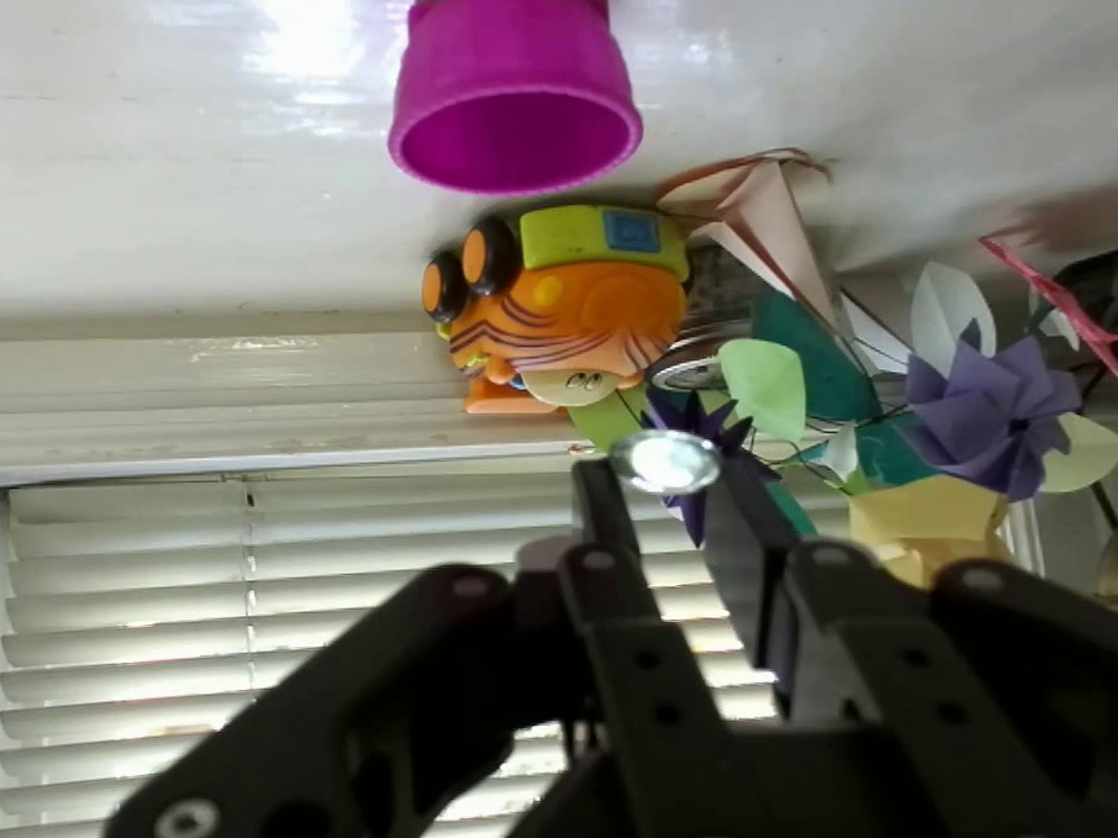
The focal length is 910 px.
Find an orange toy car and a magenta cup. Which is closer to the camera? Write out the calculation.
Orange toy car: at (555, 302), depth ~ 33.2 cm
Magenta cup: at (517, 120), depth ~ 23.2 cm
Compare the depths: 23.2 < 33.2
Closer: magenta cup
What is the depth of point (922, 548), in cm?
22.4
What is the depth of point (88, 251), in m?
0.36
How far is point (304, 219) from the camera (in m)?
0.34
